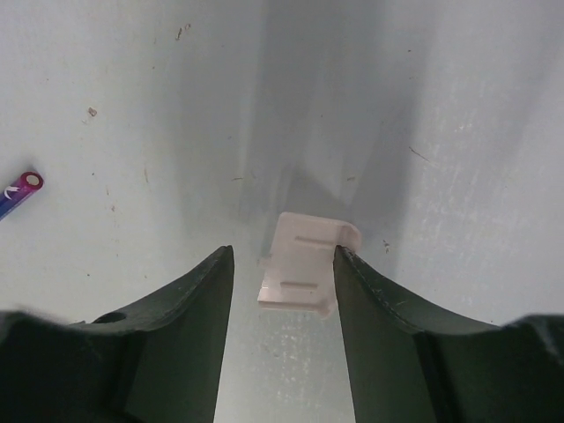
Relative to the end effector, the dark blue-purple battery falls on the left.
The left/right gap between the gripper fingers and the small white plastic cover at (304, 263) measures 1 cm to the right.
Measured along the approach axis, the fingertips are short of the dark blue-purple battery by 4 cm.
